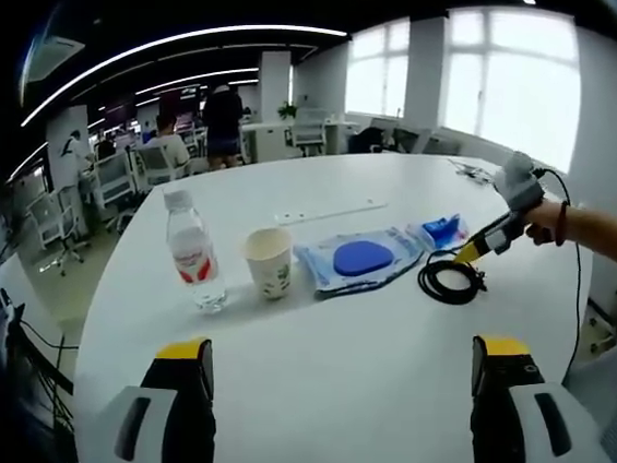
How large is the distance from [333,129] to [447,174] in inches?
100.36

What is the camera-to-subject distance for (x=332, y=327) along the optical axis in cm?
27.6

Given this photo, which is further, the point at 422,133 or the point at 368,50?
the point at 368,50

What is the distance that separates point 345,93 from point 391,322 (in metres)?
4.813

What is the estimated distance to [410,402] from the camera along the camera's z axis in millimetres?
176

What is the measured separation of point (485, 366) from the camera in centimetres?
6.0

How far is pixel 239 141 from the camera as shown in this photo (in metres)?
2.375

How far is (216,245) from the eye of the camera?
1.458 feet

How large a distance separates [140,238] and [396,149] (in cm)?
286.0

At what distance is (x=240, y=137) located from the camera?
8.119 ft

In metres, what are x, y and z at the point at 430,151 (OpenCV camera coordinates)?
(1.163, -0.801, 1.930)

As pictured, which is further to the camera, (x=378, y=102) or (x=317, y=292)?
(x=378, y=102)

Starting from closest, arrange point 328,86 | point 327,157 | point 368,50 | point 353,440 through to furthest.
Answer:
point 353,440 < point 327,157 < point 368,50 < point 328,86

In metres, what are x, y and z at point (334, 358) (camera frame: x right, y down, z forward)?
(0.027, 0.145, 0.236)

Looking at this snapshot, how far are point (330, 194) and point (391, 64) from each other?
354.0 cm

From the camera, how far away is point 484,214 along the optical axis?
0.558m

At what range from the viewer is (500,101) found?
1.490 m

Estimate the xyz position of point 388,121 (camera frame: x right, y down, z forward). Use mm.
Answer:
(983, -1426, 2613)

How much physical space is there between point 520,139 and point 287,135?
2.863m

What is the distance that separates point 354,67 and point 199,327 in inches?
190.00

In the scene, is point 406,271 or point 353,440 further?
point 406,271

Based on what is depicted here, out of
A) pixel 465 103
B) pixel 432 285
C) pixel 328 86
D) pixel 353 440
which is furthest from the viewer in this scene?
pixel 328 86

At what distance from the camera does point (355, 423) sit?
0.543ft
